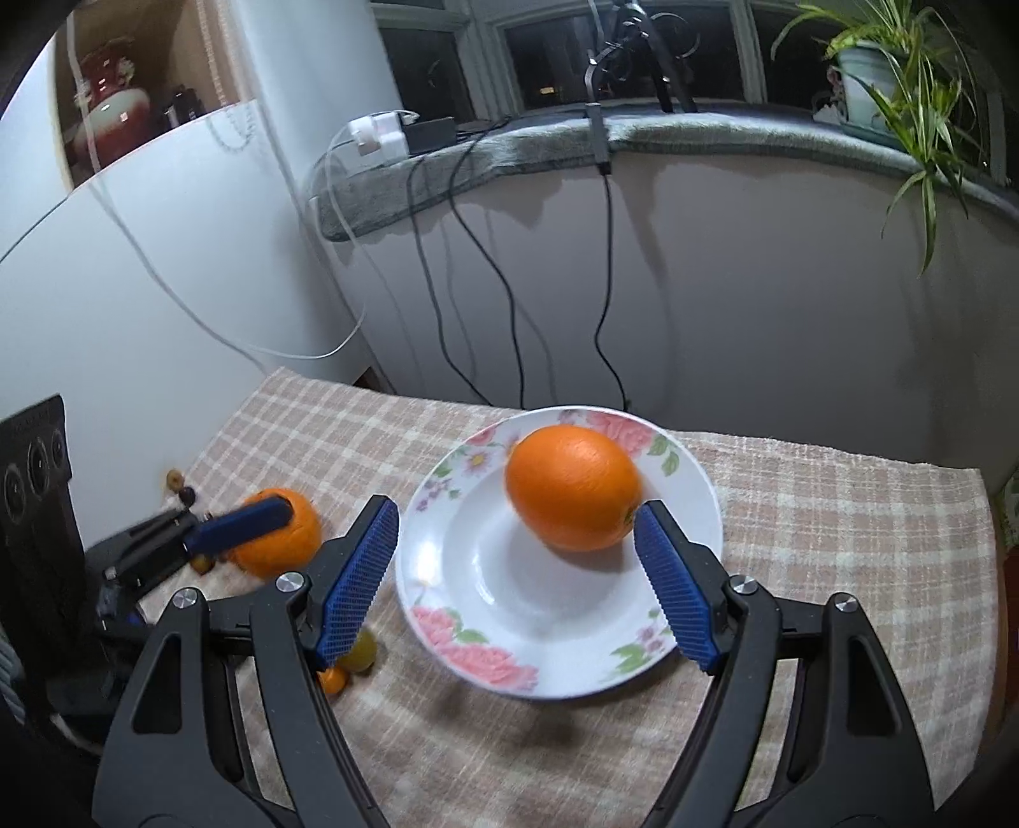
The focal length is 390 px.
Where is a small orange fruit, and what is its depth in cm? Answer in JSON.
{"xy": [571, 484], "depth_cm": 17.7}
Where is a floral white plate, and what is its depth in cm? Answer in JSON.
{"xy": [525, 619], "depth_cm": 18.9}
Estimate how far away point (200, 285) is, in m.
0.37
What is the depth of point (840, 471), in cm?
19.7
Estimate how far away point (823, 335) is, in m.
0.31
